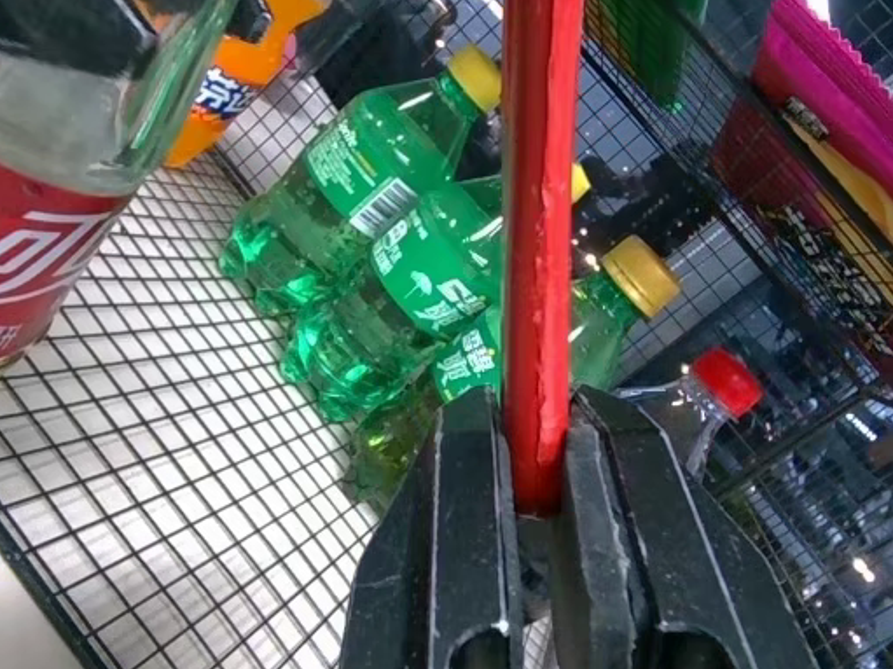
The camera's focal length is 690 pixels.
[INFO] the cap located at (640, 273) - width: 2.0cm
